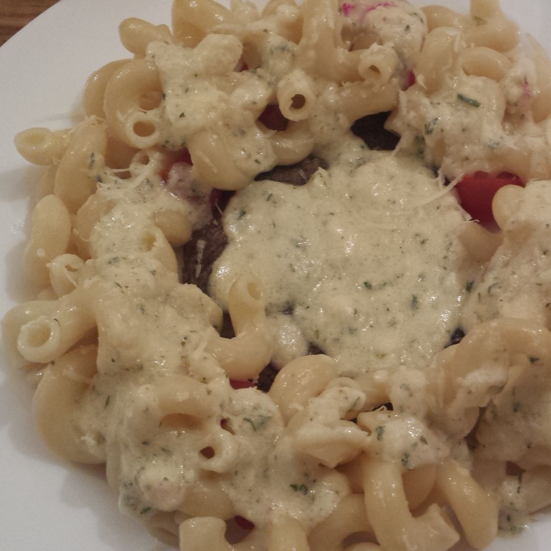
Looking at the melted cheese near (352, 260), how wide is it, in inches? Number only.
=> 2.7
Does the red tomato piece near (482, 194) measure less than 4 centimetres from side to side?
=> Yep
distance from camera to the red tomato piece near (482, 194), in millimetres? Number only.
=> 290
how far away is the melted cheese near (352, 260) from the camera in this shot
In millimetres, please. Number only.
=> 279
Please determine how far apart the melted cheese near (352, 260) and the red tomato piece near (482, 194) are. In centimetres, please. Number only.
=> 4.5
